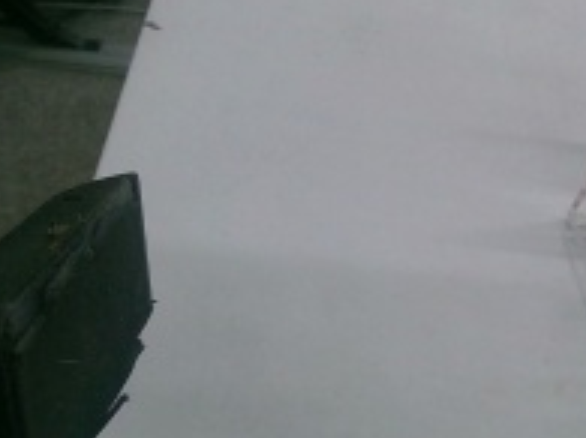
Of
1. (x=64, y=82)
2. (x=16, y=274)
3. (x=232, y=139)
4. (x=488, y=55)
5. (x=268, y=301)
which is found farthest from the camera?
(x=64, y=82)

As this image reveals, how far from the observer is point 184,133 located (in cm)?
25.6

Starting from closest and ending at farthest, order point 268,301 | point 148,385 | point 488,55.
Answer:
1. point 148,385
2. point 268,301
3. point 488,55

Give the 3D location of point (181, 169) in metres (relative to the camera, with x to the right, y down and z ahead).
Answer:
(-0.040, -0.018, 0.242)

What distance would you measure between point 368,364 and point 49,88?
4.074 ft

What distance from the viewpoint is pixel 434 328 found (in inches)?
8.18

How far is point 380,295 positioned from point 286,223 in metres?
0.042

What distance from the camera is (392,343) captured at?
0.665ft

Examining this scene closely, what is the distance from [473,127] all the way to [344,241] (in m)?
0.094

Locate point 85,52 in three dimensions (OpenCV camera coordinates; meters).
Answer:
(-0.424, -0.345, 1.367)

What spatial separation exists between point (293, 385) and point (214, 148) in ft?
0.333

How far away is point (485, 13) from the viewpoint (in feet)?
1.141

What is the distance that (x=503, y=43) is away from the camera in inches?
12.97

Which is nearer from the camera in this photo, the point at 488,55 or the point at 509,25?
the point at 488,55

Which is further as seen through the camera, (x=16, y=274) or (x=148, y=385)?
(x=148, y=385)

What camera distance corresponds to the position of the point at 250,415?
18.2 cm

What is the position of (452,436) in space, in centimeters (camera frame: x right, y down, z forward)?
(4.6, 6.2, 18.4)

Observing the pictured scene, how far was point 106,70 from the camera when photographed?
1.355m

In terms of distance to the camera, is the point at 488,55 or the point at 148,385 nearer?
the point at 148,385

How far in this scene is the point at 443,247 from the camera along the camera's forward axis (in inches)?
9.09

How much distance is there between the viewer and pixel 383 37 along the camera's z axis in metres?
0.319

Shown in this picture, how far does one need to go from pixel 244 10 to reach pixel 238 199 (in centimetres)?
12.8

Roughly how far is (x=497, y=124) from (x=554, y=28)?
106 millimetres
